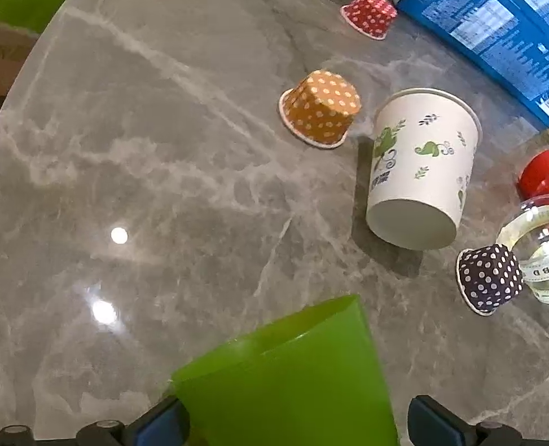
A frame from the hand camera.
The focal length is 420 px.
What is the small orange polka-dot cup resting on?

The grey marble-look surface

Is the spot at pixel (402, 176) out past 4 inches from the camera? (yes/no)

Yes.

What distance is the green plastic cup at (298, 408) from the camera at, in inches? Digits only.

4.2

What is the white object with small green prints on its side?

A paper cup

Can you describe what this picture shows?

A green plastic container is near a gripper over a grey marble-look surface, with a white printed paper cup, small polka-dot cups and a blue object around it.

What is the distance between the camera and the white leaf-print paper cup at (420, 171), in inches? Digits only.

8.4

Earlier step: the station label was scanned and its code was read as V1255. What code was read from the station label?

V1255

